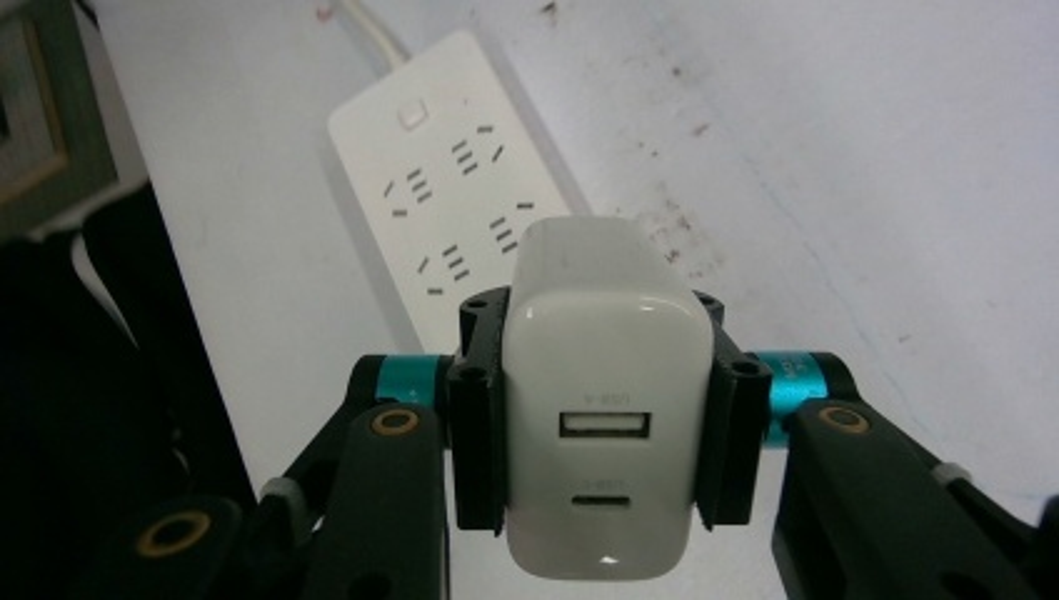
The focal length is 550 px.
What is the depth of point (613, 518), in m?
0.09
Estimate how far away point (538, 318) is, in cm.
7.6
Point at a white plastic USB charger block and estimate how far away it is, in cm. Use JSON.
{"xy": [608, 326], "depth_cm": 7.6}
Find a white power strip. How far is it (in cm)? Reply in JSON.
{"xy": [445, 168], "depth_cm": 25.1}
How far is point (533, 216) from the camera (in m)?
0.24
